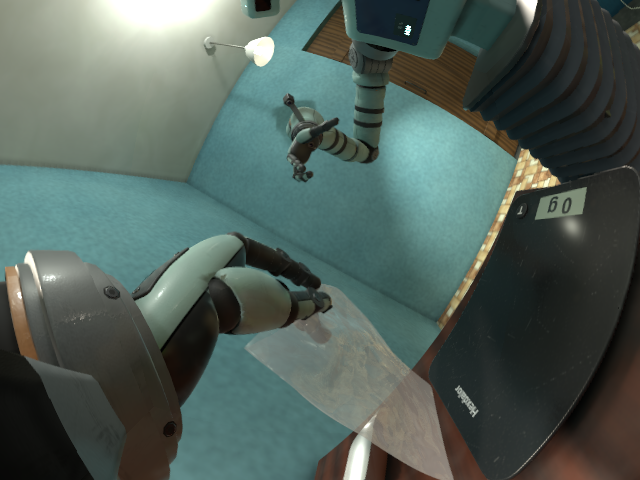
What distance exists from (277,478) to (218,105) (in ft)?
7.452

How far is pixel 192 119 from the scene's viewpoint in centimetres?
157.5

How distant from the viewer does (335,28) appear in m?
1.635

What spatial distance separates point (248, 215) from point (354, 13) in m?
1.662

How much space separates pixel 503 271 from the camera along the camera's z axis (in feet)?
0.607

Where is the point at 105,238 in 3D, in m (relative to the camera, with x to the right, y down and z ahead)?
(-0.720, -0.005, 0.607)

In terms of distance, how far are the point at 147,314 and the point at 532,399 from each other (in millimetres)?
188

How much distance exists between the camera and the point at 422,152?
159.7cm

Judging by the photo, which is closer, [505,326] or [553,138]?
[505,326]

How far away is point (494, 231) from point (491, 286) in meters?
1.709

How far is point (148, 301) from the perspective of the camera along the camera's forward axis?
2.05 inches

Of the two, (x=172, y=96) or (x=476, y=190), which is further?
(x=476, y=190)

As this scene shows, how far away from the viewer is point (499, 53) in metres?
0.248

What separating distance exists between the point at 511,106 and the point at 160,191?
173.1 centimetres

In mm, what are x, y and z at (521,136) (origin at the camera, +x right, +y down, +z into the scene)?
(393, -202, 337)

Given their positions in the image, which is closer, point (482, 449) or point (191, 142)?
point (482, 449)

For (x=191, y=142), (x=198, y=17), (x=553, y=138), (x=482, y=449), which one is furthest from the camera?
(x=191, y=142)

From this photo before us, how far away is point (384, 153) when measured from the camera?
1.644 metres

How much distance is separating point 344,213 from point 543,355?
1.661m

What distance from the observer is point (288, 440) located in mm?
366

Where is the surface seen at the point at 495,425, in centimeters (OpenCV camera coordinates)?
(11.3, 12.0, 9.7)

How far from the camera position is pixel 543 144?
30.6 cm

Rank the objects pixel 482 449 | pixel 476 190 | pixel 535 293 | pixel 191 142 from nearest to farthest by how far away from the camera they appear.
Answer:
1. pixel 482 449
2. pixel 535 293
3. pixel 476 190
4. pixel 191 142
